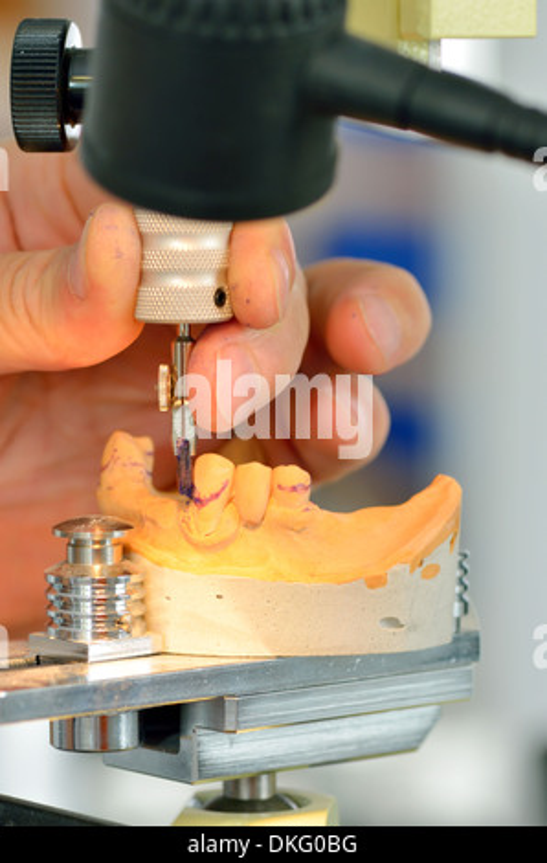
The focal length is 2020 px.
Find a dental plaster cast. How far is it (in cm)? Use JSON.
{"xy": [281, 560], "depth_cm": 38.4}
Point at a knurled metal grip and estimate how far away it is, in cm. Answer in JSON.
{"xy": [44, 85], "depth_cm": 32.4}
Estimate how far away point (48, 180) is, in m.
0.46
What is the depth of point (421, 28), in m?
0.34
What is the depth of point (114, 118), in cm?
26.4
